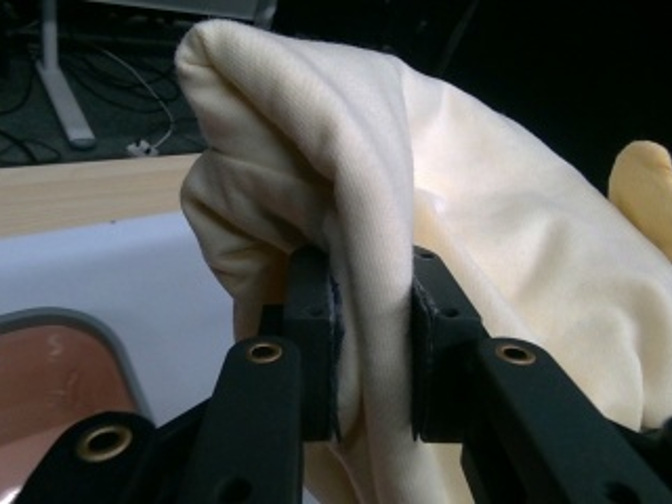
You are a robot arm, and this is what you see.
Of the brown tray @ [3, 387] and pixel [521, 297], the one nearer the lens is pixel [521, 297].
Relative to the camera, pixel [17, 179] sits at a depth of 393 mm.
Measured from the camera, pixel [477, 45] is 1511 mm away.
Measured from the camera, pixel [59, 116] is 1311 mm away.
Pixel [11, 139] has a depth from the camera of 1228 mm.
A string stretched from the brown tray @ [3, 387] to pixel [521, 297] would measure 261 mm.
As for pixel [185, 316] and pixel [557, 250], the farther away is pixel [185, 316].
